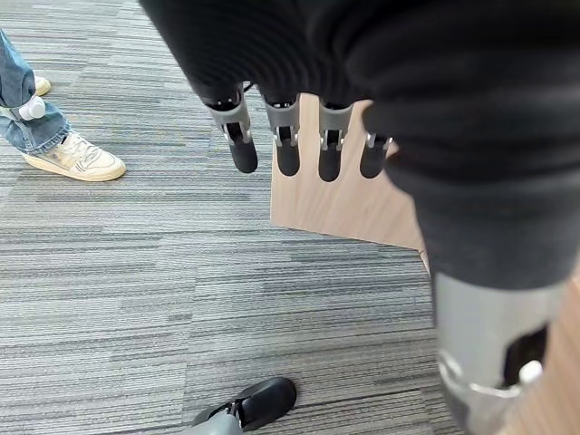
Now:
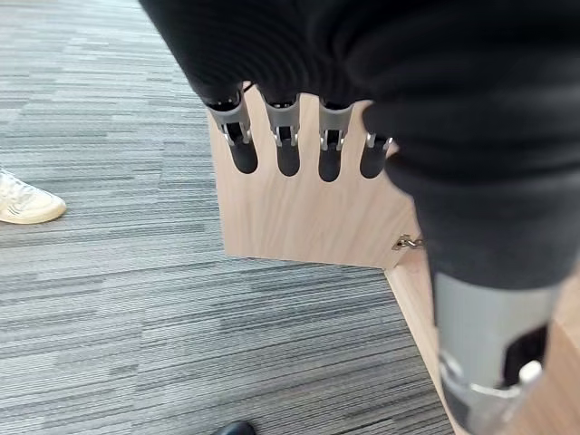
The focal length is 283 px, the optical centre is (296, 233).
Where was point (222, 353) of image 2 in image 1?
[265, 313]
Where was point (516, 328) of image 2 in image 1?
on the gripper
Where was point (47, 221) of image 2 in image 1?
[109, 180]
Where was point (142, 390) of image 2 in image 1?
[195, 336]
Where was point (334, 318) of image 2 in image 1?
[369, 293]
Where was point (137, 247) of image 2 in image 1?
[189, 211]
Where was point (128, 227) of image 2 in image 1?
[181, 191]
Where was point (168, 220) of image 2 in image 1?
[216, 188]
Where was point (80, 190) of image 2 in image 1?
[137, 154]
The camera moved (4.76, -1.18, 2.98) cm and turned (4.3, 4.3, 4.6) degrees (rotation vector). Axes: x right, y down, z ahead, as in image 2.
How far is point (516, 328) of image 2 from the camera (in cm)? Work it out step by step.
Match in image 1: it moves with the camera, so can't triangulate
Depth ≈ 6.9 cm
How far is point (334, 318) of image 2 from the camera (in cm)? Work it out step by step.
Match in image 1: (369, 293)
Lens distortion: small
Corrected for the turn = (369, 293) rotated by (-4.3, -4.3, -4.6) degrees = (353, 309)
Parallax in x = 353 - 334 = 19 px
Pixels from centre = 353 - 296 = 57 px
Depth = (focal length × move right - pixels from centre × move ahead) / parallax = (283 × 4.76 - 57 × 2.98) / 19 = (1347.08 - 169.86) / 19 = 1177.22 / 19 = 62.0 cm
